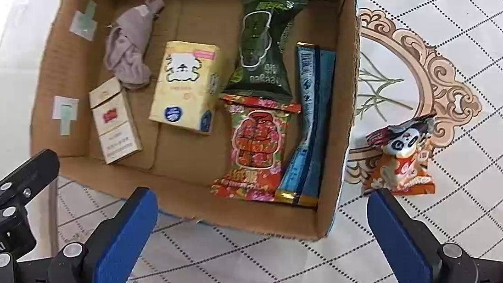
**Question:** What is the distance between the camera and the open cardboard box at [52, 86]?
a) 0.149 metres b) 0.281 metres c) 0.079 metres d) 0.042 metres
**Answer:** b) 0.281 metres

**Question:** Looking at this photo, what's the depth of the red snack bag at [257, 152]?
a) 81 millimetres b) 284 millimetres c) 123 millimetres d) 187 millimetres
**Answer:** b) 284 millimetres

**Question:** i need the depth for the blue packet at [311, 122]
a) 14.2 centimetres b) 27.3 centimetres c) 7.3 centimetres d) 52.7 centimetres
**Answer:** b) 27.3 centimetres

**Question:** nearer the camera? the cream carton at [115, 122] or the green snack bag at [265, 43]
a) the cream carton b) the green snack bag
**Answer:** b) the green snack bag

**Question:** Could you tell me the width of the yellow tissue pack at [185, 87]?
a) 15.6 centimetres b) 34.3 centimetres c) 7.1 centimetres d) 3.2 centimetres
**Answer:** c) 7.1 centimetres

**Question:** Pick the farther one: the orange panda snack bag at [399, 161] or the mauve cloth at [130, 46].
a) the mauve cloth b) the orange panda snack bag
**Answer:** a) the mauve cloth

